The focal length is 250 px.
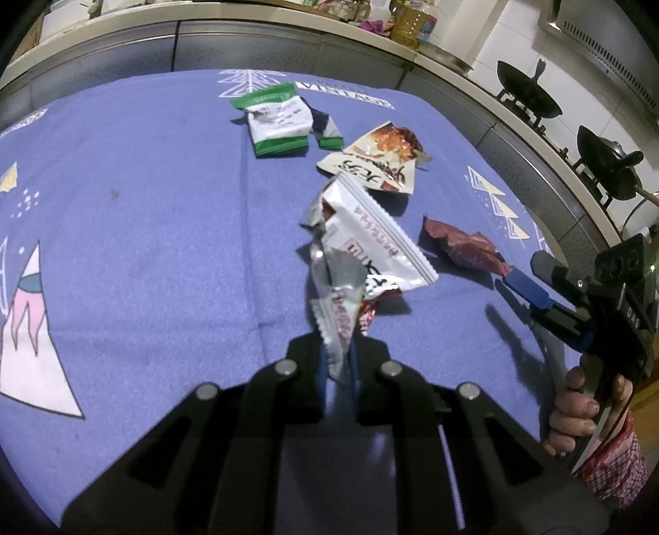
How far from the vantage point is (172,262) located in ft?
0.368

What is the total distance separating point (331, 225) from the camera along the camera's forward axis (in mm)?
120

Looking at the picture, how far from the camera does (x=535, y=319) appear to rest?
7.10 inches

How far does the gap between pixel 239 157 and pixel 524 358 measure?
0.945 ft

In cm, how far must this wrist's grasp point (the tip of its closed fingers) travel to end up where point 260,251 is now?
5.6

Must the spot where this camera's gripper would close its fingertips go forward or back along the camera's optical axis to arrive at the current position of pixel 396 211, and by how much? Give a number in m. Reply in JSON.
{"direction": "forward", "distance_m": 0.066}

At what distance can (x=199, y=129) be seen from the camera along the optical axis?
17.8cm

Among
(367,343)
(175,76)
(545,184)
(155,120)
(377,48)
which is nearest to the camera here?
(367,343)

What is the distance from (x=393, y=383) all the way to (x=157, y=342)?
0.099 m

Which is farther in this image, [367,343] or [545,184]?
[545,184]

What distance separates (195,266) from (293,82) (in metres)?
0.332

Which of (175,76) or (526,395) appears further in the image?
(175,76)

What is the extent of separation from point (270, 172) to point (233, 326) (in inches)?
4.52

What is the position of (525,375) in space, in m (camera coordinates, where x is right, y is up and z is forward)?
(0.163, -0.098, 0.153)

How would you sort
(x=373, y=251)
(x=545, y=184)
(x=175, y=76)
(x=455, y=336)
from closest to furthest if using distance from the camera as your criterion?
(x=373, y=251)
(x=455, y=336)
(x=175, y=76)
(x=545, y=184)

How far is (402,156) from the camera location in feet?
0.726

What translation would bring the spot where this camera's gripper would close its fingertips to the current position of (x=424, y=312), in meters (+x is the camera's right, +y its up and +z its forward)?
(0.059, 0.001, 0.021)

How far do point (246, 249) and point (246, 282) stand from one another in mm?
20

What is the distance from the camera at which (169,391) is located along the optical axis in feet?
0.263

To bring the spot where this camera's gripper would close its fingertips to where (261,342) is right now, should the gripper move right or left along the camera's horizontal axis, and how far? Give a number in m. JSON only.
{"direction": "left", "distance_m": 0.032}

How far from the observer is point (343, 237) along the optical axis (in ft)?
0.395

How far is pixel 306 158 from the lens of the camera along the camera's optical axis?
196 mm

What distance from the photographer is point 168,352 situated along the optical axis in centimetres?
8.9

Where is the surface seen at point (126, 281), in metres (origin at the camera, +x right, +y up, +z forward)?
(-0.105, -0.011, 0.097)

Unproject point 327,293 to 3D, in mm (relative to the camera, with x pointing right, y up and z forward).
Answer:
(-3, -15, 111)

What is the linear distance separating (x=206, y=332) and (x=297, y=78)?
15.43 inches

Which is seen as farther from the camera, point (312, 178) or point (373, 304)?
point (312, 178)
